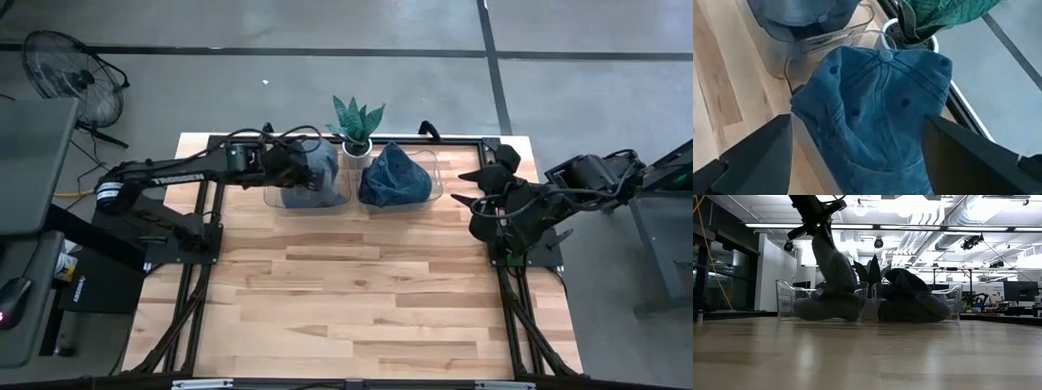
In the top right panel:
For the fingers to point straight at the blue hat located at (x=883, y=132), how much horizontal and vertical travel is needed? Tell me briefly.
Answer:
It needs 5.1 cm right and 15.8 cm down.
